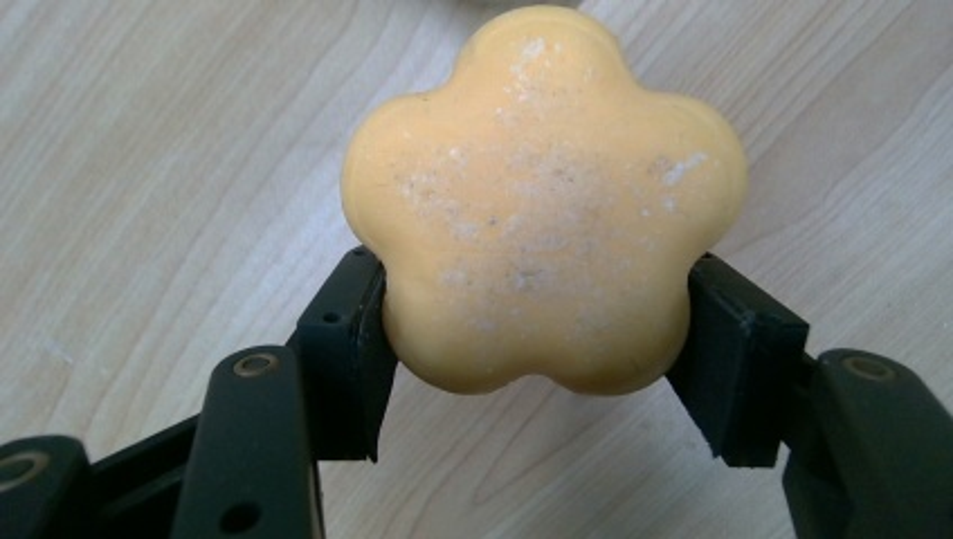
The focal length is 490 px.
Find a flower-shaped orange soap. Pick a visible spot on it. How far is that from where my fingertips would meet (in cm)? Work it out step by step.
Where the fingertips would meet: pixel (520, 278), depth: about 11.2 cm
Flower-shaped orange soap: pixel (545, 185), depth: about 6.0 cm
Forward = object depth - fingertip depth = 6.0 - 11.2 = -5.2 cm
Right of the fingertips: about -0.2 cm
Down from the fingertips: about -1.2 cm
Total distance = sqrt(forward^2 + right^2 + down^2) = sqrt((-5.2)^2 + (-0.2)^2 + (-1.2)^2) = 5.3 cm
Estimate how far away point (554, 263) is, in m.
0.061
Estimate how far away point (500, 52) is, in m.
0.062
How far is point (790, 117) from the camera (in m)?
0.134
